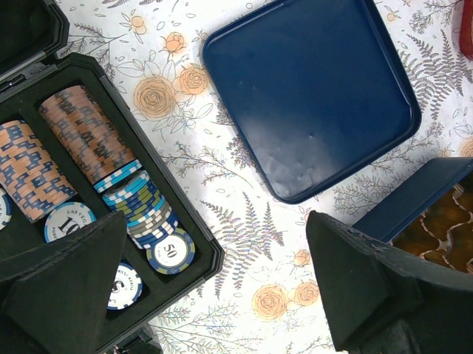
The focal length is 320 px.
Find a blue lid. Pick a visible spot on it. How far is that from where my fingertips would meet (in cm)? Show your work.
Where the fingertips would meet: at (217, 220), depth ≈ 14.9 cm
Blue lid: at (302, 62), depth ≈ 32.3 cm
Ahead = object depth − fingertip depth = 32.3 − 14.9 = 17.4 cm
Right of the fingertips ≈ 8.4 cm
Down from the fingertips ≈ -14.0 cm
Straight-line distance = √(ahead² + right² + down²) = √(17.4² + 8.4² + (-14.0)²) = 23.9 cm
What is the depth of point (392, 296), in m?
0.077
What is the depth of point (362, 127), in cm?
33.7
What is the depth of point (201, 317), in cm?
32.0
